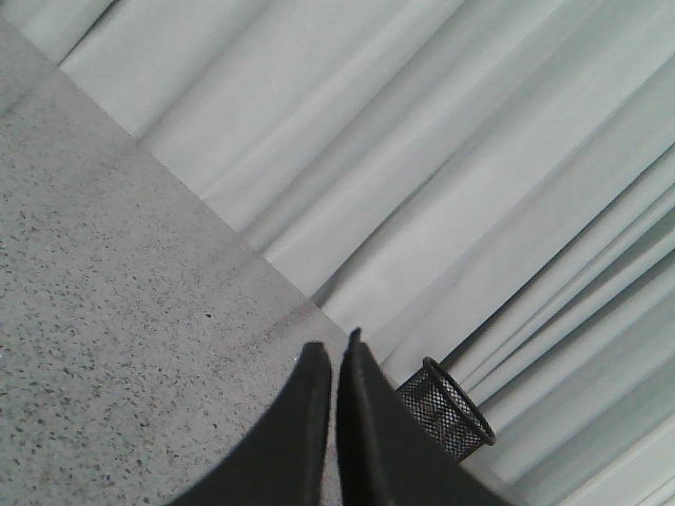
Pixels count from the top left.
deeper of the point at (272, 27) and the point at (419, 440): the point at (272, 27)
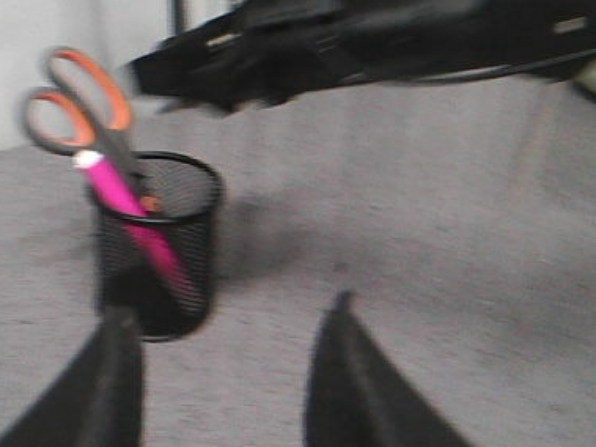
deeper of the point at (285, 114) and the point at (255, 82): the point at (285, 114)
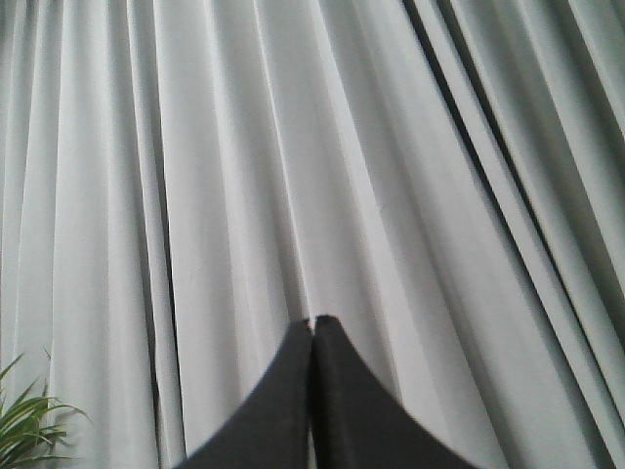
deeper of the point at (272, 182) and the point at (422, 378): the point at (272, 182)
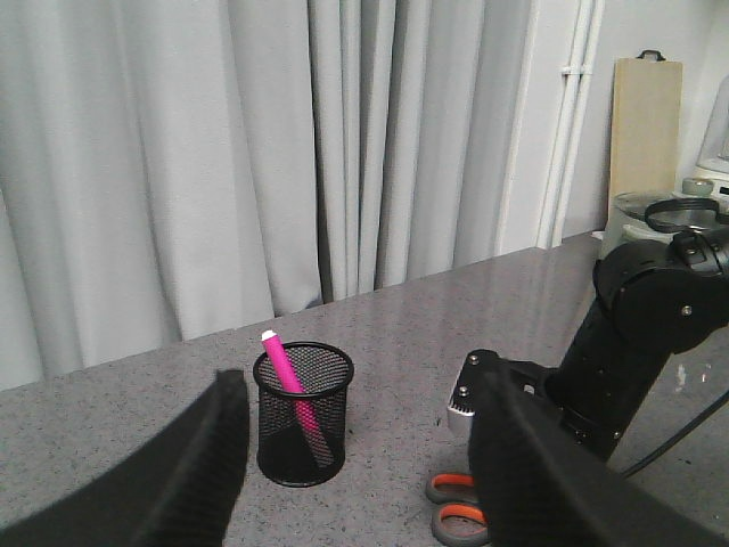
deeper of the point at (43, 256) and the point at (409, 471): the point at (43, 256)
